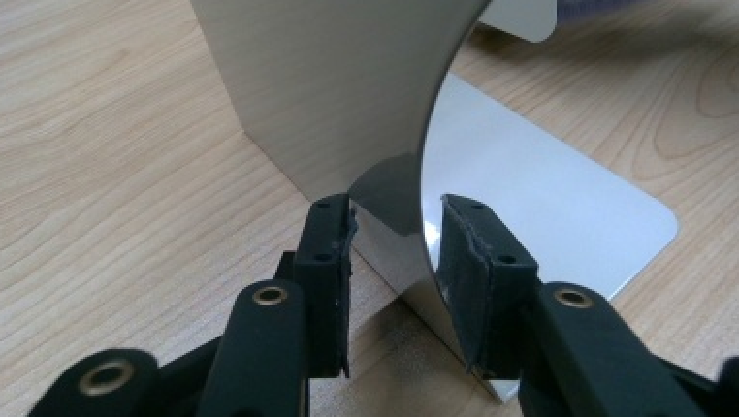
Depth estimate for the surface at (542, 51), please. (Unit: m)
About 0.192 m.
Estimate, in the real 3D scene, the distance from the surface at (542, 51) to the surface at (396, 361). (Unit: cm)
About 15.4 cm.
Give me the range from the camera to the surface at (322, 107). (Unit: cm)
About 8.6 cm.
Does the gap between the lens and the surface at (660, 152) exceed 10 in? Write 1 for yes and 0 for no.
0
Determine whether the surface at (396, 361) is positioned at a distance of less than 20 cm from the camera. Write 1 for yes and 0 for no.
1
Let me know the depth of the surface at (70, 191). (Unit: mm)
About 160 mm.
